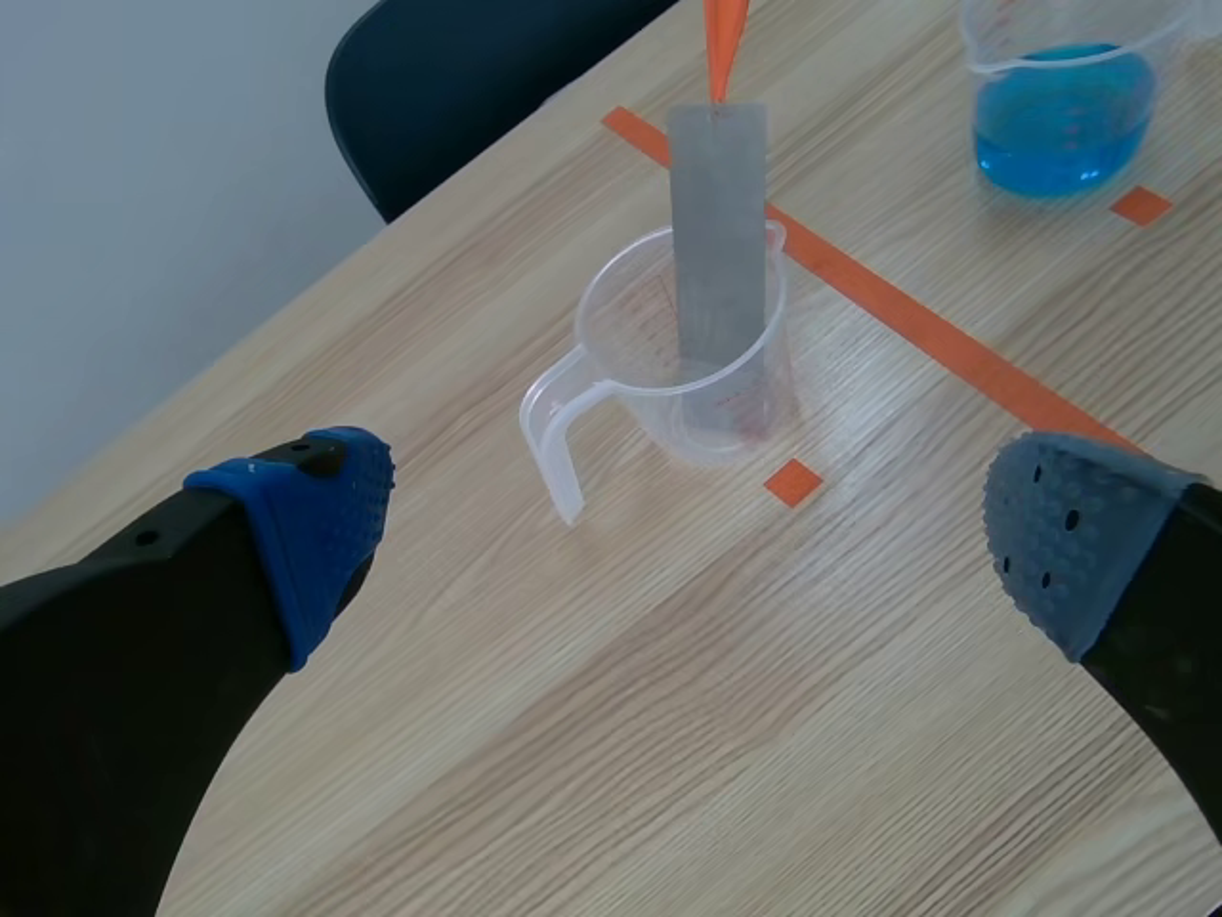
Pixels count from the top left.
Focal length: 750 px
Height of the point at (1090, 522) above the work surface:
22 centimeters
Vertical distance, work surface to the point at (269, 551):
26 centimeters
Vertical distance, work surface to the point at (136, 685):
27 centimeters
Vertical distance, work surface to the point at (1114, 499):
23 centimeters
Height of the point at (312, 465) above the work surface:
26 centimeters
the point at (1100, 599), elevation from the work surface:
22 centimeters
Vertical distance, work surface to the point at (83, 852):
27 centimeters
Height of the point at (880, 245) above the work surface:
0 centimeters
